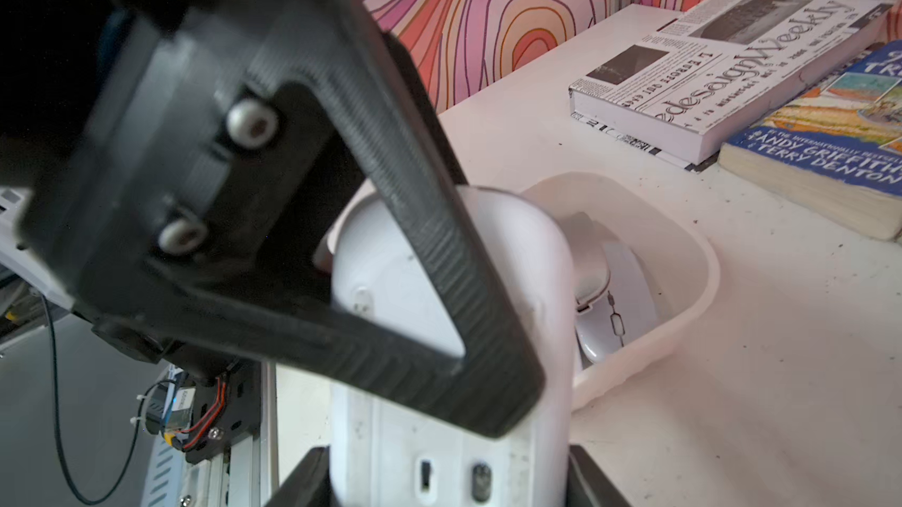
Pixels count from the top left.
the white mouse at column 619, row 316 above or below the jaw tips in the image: above
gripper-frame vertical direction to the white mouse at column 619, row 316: down
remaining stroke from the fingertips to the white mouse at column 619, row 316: 15.5 cm
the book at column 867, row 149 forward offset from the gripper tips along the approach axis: 21.8 cm
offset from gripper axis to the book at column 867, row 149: right by 31.3 cm, up by 4.0 cm
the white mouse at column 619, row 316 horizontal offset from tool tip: right by 12.0 cm
